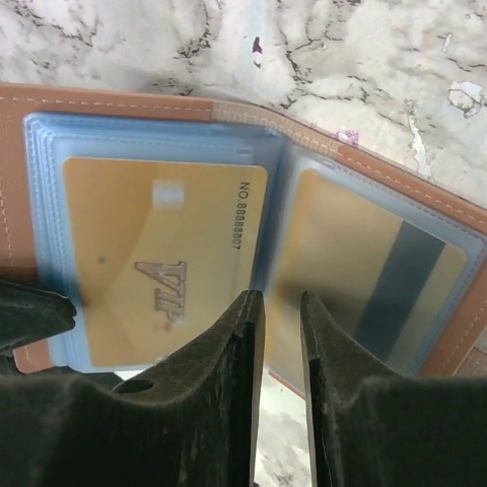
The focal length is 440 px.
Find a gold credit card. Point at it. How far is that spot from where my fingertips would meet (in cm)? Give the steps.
Where the fingertips would meet: at (281, 302), depth ~ 14.9 cm
Gold credit card: at (163, 215), depth ~ 13.0 cm
Forward = object depth - fingertip depth = 13.0 - 14.9 = -1.9 cm
Right of the fingertips ~ -3.4 cm
Down from the fingertips ~ -2.8 cm
Distance = sqrt(forward**2 + right**2 + down**2) = sqrt((-1.9)**2 + (-3.4)**2 + (-2.8)**2) = 4.8 cm
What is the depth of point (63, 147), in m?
0.113
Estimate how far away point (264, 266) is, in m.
0.155
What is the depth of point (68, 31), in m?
0.168
